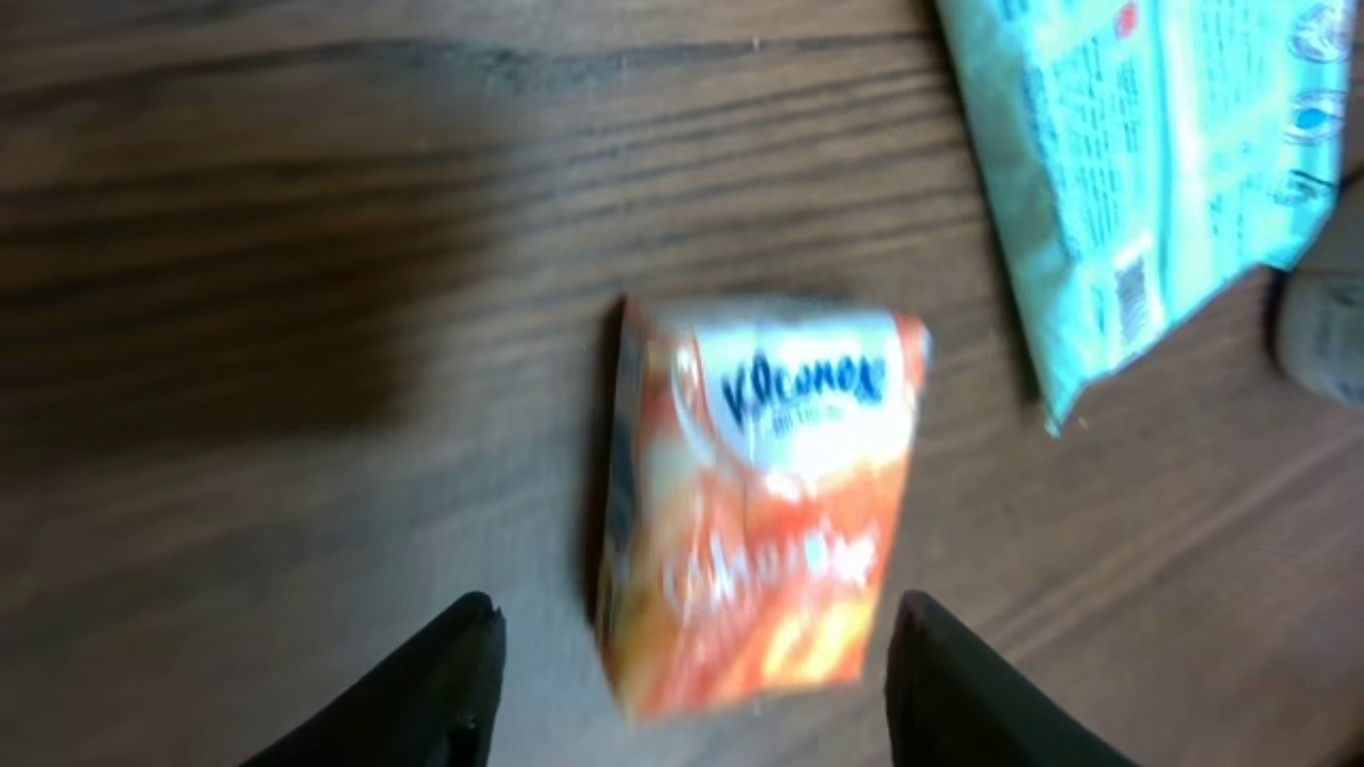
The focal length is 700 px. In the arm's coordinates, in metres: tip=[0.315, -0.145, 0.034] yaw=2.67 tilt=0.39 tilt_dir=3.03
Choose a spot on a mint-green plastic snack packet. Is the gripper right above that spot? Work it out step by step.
Mint-green plastic snack packet: at (1158, 105)
Where the gripper would land: (634, 554)
Offset right in the image ≈ 0.102 m
Offset up in the image ≈ 0.072 m
Image right, in the arm's axes = (cos(yaw), sin(yaw)) = (cos(2.67), sin(2.67)) = (-0.891, 0.454)
Image up, in the arm's axes = (-sin(yaw), cos(yaw)) = (-0.454, -0.891)
Move = offset right · image right + offset up · image up = 0.102 · (-0.891, 0.454) + 0.072 · (-0.454, -0.891) = (-0.124, -0.018) m
New position = tip + move = (0.315, -0.145) + (-0.124, -0.018) = (0.191, -0.163) m
Length of the move = √((-0.124)² + (-0.018)²) = 0.125 m
Lined up (within 0.02 m)? 0.125 ≥ 0.02, so no
